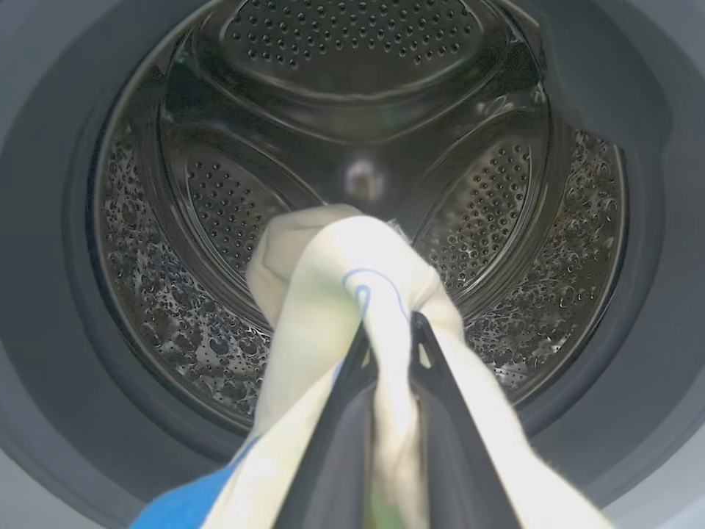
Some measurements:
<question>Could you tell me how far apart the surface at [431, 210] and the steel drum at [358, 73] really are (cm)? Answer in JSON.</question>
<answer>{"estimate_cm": 19.1}</answer>
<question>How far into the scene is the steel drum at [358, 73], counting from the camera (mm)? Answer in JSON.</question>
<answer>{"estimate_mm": 401}</answer>
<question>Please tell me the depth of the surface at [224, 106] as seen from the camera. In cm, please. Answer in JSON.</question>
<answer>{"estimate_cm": 42.9}</answer>
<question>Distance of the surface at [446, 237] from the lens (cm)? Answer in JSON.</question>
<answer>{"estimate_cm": 50.1}</answer>
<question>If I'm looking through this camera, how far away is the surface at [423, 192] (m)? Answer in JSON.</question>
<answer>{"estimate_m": 0.462}</answer>
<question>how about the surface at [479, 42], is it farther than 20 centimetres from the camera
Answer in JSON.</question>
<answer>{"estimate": true}</answer>
